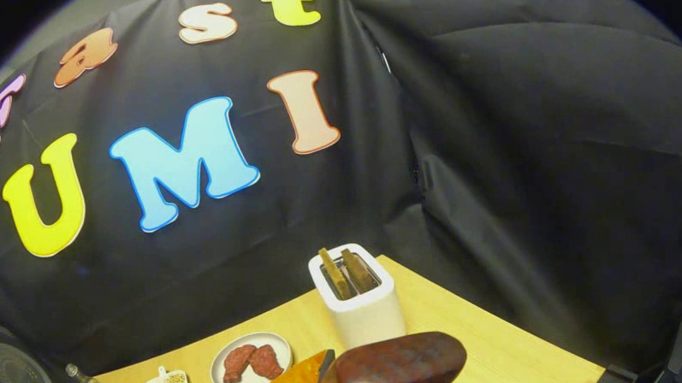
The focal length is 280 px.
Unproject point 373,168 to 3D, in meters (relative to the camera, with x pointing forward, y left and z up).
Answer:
(0.908, -0.107, 0.087)

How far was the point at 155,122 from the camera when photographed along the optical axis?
585 mm

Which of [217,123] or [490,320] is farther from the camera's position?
[217,123]

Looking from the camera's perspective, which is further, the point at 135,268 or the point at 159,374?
the point at 135,268

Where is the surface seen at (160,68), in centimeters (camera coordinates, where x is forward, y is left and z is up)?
(57.5, 50.7, 43.1)

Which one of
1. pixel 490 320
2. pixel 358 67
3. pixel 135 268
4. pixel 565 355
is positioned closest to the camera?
pixel 565 355

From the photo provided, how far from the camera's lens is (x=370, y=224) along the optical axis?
92.0 centimetres

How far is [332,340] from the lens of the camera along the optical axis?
19.16 inches

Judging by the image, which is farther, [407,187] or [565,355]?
[407,187]

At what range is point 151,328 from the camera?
548mm

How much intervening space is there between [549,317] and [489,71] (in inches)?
34.69

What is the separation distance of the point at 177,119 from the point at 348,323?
69.1 centimetres

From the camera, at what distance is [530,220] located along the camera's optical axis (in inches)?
26.35

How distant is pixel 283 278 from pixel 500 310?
74.6 centimetres

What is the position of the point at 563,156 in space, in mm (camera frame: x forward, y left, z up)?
(543, -578, 141)

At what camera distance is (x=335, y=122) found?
0.86 m

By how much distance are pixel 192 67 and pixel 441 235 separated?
1007 mm

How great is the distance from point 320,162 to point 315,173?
47mm

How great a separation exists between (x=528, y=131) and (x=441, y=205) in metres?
0.41

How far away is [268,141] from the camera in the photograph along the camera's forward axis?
2.464 ft

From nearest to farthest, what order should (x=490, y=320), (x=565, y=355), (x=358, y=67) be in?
(x=565, y=355) < (x=490, y=320) < (x=358, y=67)

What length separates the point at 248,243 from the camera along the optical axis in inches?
28.18

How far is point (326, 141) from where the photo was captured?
0.84 m
